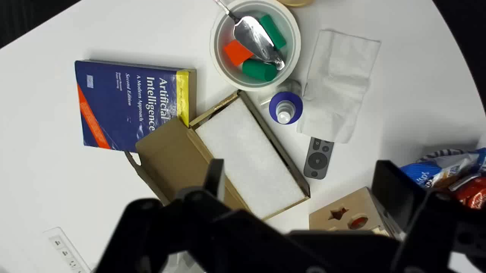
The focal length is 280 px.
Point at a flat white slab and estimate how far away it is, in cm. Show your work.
Pixel: (248, 155)
Edge pixels: (218, 114), (283, 208)
Size in the image = √((283 − 218)² + (208 − 114)²) = 114 px
True size ≈ 23.6 cm
Distance = focal length × true size / size in the image = 280 × 23.6 / 114 = 58.0 cm
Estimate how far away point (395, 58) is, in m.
0.48
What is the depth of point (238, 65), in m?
0.50
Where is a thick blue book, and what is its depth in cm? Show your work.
Pixel: (121, 100)
Edge pixels: (79, 103), (195, 113)
Size in the image = √((195 − 79)² + (113 − 103)²) = 116 px
True size ≈ 24.8 cm
Distance = focal length × true size / size in the image = 280 × 24.8 / 116 = 59.9 cm
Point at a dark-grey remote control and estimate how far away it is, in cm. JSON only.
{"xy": [318, 159], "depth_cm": 57.0}
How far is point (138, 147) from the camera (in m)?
0.49
